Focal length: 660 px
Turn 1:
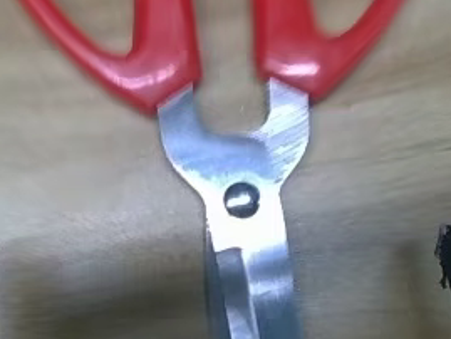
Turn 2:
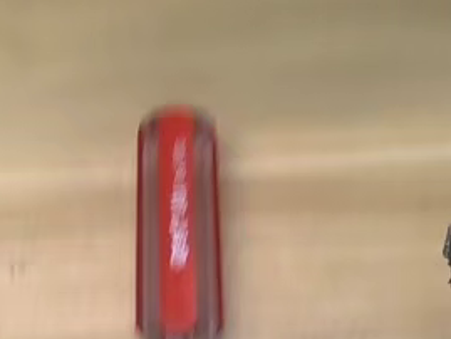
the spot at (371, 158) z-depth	19.3 cm
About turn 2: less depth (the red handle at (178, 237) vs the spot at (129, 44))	the red handle at (178, 237)
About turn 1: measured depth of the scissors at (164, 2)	11.9 cm
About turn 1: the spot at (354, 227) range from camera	12.0 cm
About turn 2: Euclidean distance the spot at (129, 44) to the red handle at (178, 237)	7.3 cm
